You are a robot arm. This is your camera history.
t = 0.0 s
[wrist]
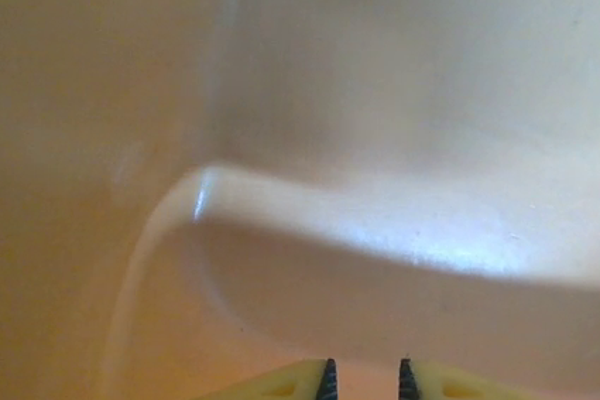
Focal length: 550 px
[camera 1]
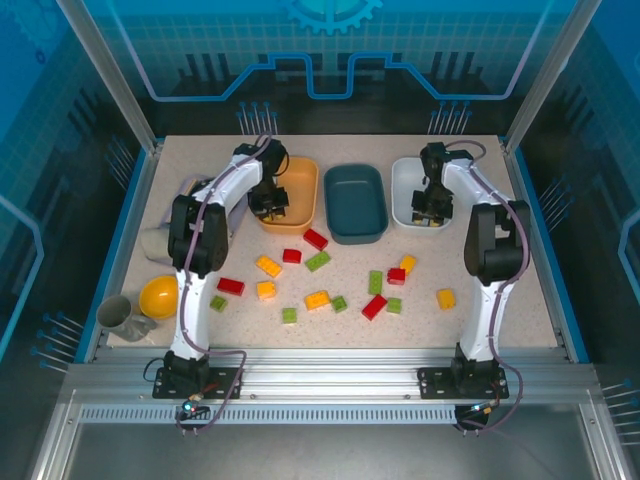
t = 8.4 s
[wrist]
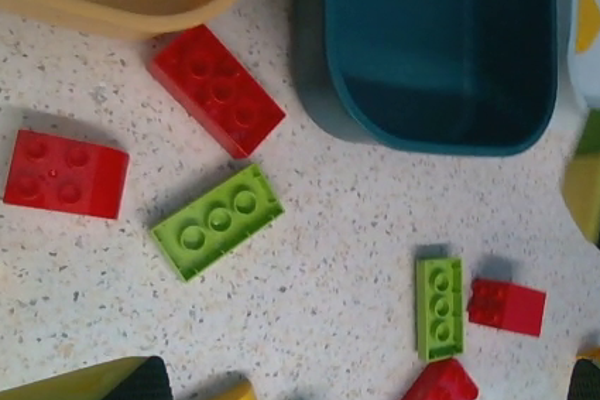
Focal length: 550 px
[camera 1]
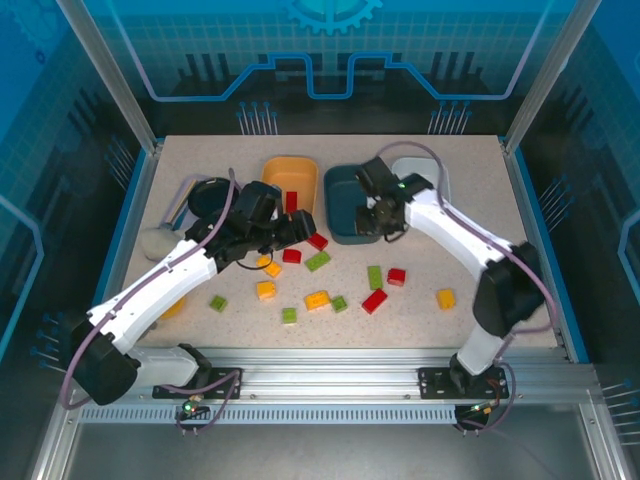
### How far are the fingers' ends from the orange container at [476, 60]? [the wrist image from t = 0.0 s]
About 6.3 cm straight-line.

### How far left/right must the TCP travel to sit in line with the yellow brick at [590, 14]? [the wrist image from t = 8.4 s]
Roughly 16.6 cm right.

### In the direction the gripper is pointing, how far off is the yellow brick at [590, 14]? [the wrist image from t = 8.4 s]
36.4 cm.

